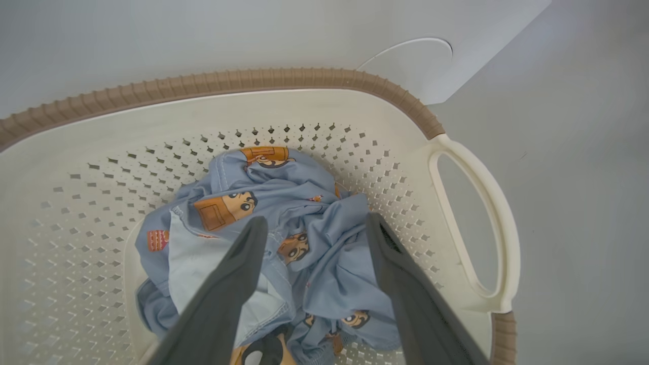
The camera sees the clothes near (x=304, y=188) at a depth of 199 mm.
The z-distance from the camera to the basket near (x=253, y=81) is 157 mm.
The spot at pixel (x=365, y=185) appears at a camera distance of 230 mm.
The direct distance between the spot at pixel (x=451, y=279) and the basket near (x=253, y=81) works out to 181 mm.
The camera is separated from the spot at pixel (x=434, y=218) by 173 mm.
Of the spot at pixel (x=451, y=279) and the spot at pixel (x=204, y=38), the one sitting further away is the spot at pixel (x=451, y=279).
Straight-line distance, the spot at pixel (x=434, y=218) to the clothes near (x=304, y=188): 97 mm.
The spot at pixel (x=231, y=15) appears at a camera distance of 122 mm.
